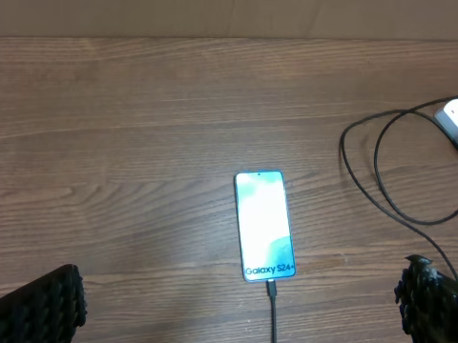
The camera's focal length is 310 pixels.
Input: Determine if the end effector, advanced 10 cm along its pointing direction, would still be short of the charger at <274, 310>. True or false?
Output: true
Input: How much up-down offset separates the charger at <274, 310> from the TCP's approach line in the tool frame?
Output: down by 28.8 cm
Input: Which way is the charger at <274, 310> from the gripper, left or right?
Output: right
